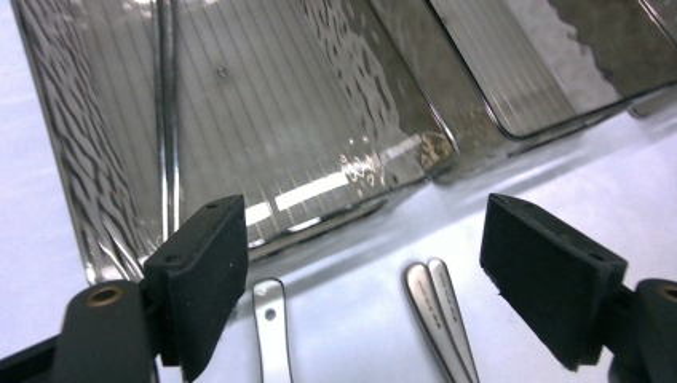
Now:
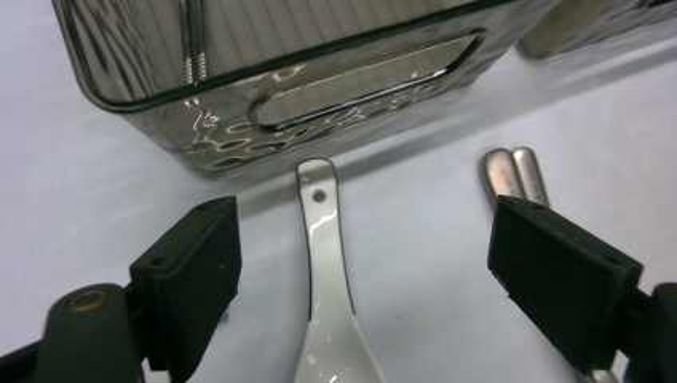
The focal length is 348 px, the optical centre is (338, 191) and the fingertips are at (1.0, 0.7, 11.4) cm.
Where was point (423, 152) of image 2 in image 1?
[357, 267]
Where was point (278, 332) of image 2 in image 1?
out of view
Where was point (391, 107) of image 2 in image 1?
[330, 230]
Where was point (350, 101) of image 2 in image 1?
[297, 227]
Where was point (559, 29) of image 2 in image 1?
[464, 163]
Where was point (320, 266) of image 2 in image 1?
[270, 373]
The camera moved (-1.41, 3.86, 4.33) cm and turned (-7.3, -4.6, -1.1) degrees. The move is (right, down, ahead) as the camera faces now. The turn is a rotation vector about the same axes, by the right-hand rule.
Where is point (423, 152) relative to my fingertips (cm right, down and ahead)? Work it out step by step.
Match in image 1: (357, 267)
Lens distortion: small
With the camera's turn undone = (357, 267) rotated by (7.3, 4.6, 1.1) degrees = (384, 223)
Disparity in y = 223 − 152 = 71 px
Pixels from centre = 223 − 191 = 32 px
Depth = (focal length × move down − pixels from centre × move ahead) / disparity = (348 × 3.86 − 32 × 4.33) / 71 = (1343.28 − 138.56) / 71 = 1204.72 / 71 = 17.0 cm
Right of the camera = (x − centre x) × depth / focal length = (423 − 338) × 17.0 / 348 = 4.2 cm
Down from the camera = (y − centre y) × depth / focal length = (152 − 191) × 17.0 / 348 = -1.9 cm
From the fingertips = (right, down, depth) − fingertips = (4.2, -1.9, 17.0) − (1.0, 0.7, 11.4) = (3.2, -2.6, 5.6) cm
Between the fingers? no
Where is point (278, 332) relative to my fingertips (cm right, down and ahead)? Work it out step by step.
Match in image 1: out of view, so can't triangulate
Estimated depth ≈ 14.5 cm
Right of the camera = (x − centre x) × depth / focal length = (278 − 338) × 14.5 / 348 = -2.5 cm
Down from the camera = (y − centre y) × depth / focal length = (332 − 191) × 14.5 / 348 = 5.9 cm
From the fingertips = (right, down, depth) − fingertips = (-2.5, 5.9, 14.5) − (1.0, 0.7, 11.4) = (-3.5, 5.2, 3.1) cm
Between the fingers? no
